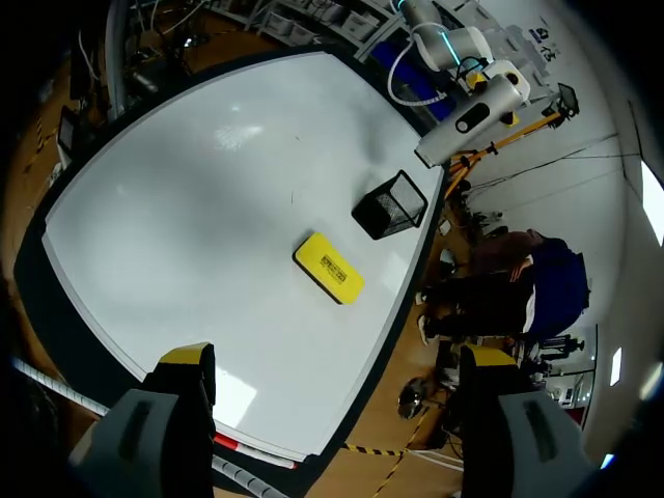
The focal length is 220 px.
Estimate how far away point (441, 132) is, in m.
0.242
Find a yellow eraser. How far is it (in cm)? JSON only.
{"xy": [322, 261], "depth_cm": 30.2}
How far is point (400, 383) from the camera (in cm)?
134.9
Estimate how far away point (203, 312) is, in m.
0.226
